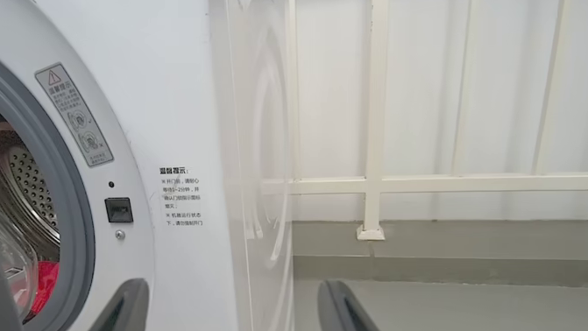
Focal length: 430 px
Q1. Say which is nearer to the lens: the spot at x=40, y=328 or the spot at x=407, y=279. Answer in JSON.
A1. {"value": "spot at x=40, y=328"}

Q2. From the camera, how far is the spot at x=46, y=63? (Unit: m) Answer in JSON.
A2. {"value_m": 0.33}

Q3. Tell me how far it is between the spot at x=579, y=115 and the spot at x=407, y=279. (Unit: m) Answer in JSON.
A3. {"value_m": 0.63}

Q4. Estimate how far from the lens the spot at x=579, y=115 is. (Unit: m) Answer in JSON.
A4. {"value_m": 1.31}

